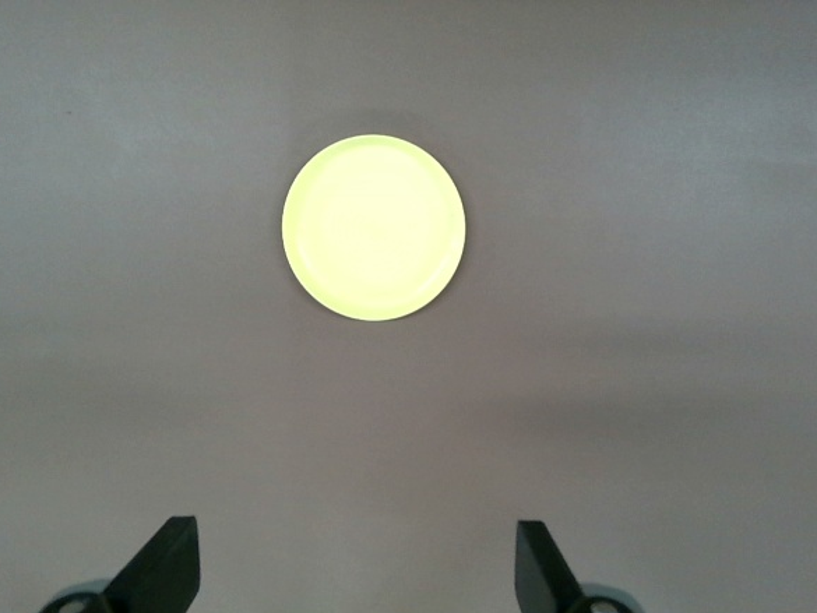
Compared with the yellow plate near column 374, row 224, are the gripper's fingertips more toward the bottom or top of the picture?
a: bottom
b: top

a

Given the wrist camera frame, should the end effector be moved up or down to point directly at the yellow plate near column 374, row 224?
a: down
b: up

b

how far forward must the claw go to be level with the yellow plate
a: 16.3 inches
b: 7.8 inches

a

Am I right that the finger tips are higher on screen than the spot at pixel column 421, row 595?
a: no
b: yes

b

